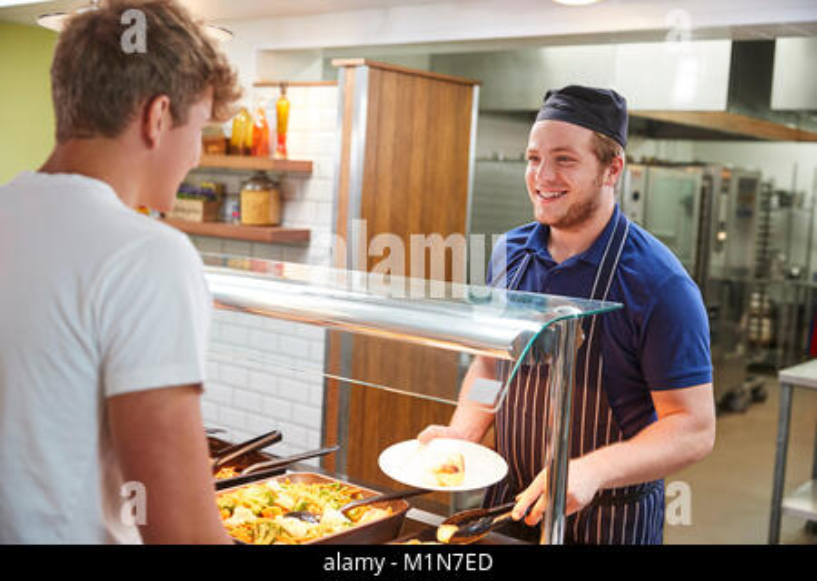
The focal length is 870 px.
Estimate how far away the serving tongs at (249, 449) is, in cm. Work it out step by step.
Edges: (212, 464), (281, 432)
Real span ≈ 18.3 cm
Apparent span = √((281 - 212)² + (464 - 432)²) = 76 px
Distance from the camera = focal length × real span / apparent span = 870 × 18.3 / 76 = 209.5 cm
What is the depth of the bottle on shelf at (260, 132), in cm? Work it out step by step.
Edges: (260, 107), (260, 157)
Real span ≈ 26.6 cm
Apparent span = 157 - 107 = 50 px
Distance from the camera = focal length × real span / apparent span = 870 × 26.6 / 50 = 462.8 cm
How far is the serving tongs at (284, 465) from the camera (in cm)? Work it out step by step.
Edges: (215, 485), (339, 448)
Real span ≈ 29.3 cm
Apparent span = √((339 - 215)² + (485 - 448)²) = 129 px
Distance from the camera = focal length × real span / apparent span = 870 × 29.3 / 129 = 197.6 cm
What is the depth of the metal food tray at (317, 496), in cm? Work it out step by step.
Edges: (218, 507), (408, 507)
Real span ≈ 36.9 cm
Apparent span = 408 - 218 = 190 px
Distance from the camera = focal length × real span / apparent span = 870 × 36.9 / 190 = 169.0 cm
